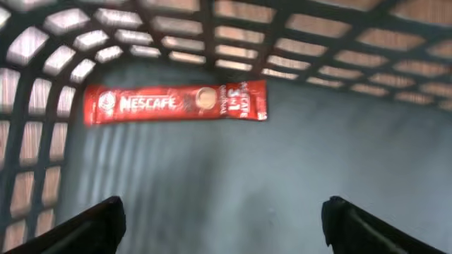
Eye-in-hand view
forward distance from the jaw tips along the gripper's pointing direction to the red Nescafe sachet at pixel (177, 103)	4.3 in
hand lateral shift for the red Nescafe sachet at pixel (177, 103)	left by 1.6 in
